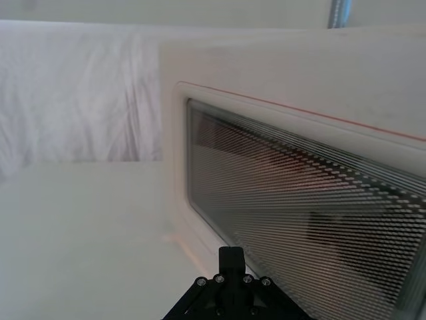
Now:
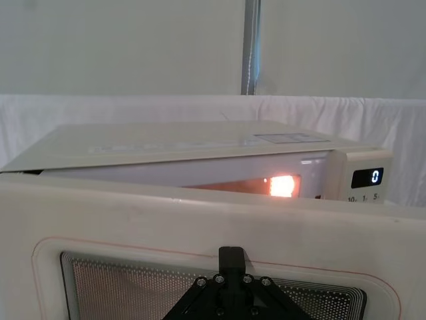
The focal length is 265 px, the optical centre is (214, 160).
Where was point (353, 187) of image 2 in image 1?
out of view
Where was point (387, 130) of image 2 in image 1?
out of view
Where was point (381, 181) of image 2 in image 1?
out of view
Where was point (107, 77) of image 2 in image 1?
[201, 19]
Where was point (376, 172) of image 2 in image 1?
out of view
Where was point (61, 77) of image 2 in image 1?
[163, 20]
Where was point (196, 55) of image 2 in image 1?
out of view
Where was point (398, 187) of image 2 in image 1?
out of view
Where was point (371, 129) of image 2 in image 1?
out of view
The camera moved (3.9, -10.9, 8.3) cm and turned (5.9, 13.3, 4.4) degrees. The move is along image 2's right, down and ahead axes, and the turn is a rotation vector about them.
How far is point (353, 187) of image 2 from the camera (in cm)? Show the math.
Match in image 1: out of view, so can't triangulate
Depth ≈ 32.5 cm
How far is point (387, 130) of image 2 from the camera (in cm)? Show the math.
Match in image 1: out of view, so can't triangulate
Depth ≈ 82.6 cm
